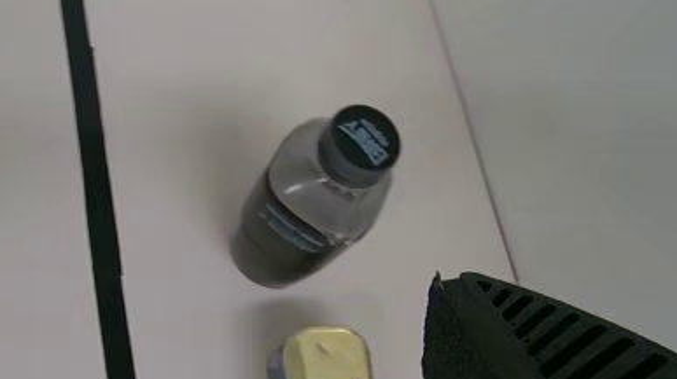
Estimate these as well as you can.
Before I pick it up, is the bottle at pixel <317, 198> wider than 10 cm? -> no
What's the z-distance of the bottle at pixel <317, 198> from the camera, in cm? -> 36.4 cm
